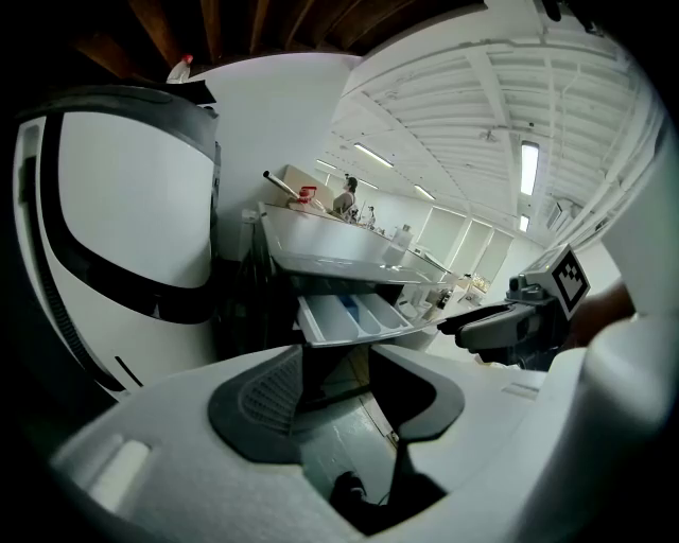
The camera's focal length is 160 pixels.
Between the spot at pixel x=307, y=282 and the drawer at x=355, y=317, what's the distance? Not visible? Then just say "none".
7.0 cm
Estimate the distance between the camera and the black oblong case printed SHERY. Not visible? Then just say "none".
none
